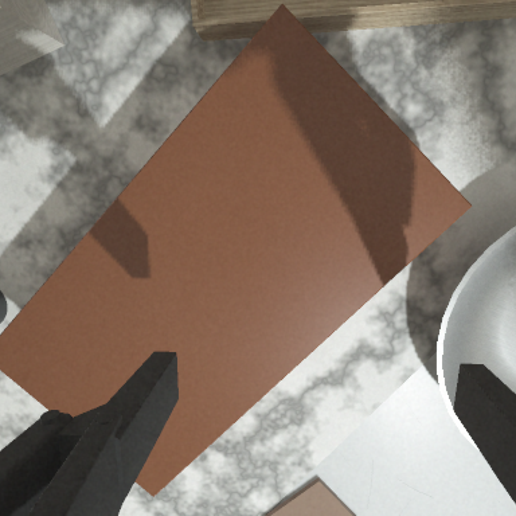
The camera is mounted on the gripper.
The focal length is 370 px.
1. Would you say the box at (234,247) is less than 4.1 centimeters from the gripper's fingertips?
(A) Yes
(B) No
(B)
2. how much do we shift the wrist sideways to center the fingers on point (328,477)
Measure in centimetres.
right by 1.7 centimeters
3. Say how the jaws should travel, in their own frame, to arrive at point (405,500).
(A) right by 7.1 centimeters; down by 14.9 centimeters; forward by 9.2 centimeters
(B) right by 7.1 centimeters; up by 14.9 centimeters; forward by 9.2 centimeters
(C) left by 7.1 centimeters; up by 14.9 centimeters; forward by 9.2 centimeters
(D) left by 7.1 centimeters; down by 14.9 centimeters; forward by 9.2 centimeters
(A)
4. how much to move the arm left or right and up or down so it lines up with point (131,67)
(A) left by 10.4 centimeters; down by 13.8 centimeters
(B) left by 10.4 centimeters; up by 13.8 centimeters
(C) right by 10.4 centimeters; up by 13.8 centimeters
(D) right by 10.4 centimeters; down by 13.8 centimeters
(B)
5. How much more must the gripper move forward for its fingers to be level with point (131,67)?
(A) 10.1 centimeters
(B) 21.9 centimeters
(A)
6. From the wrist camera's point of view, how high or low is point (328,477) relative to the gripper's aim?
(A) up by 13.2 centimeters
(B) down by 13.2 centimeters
(B)
